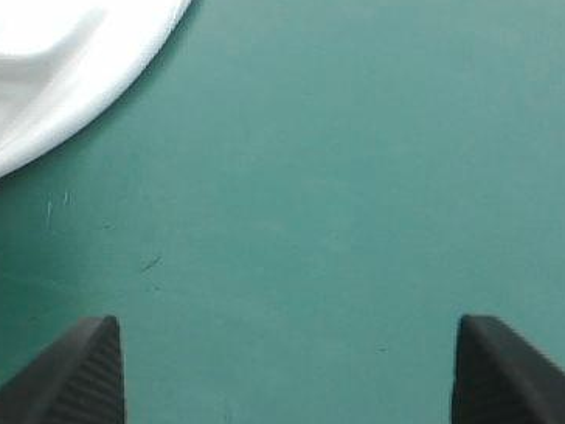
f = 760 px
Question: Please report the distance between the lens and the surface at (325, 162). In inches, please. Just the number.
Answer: 12.4

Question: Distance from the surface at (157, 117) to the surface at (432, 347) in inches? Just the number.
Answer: 5.7

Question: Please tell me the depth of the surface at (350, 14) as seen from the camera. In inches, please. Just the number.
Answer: 14.3

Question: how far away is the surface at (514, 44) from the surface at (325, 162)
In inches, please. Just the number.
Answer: 4.7

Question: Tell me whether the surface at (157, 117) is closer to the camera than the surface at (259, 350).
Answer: no

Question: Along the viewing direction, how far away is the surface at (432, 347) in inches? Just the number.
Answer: 10.8

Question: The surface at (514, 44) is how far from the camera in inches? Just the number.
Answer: 14.2

